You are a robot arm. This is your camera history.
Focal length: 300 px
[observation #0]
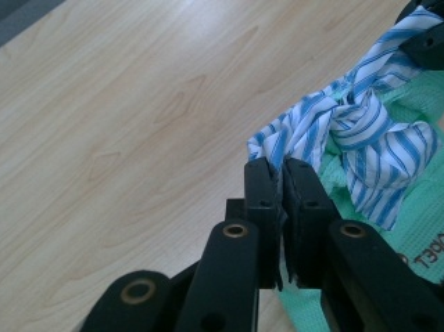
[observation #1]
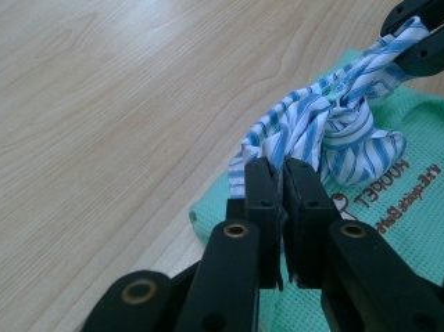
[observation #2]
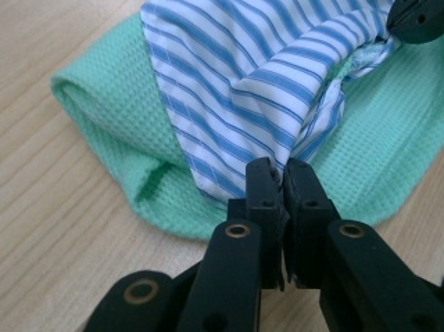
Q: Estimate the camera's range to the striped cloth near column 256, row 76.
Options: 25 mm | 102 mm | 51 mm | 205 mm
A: 102 mm
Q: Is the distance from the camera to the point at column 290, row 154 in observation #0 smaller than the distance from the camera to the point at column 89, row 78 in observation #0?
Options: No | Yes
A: Yes
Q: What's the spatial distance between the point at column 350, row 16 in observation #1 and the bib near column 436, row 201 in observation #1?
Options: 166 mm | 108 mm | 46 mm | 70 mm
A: 166 mm
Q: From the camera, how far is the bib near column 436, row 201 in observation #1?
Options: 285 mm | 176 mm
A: 176 mm
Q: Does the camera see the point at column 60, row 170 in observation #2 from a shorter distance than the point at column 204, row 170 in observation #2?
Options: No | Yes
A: No
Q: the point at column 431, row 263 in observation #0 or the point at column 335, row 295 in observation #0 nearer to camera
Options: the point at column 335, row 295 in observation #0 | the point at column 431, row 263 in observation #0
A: the point at column 335, row 295 in observation #0
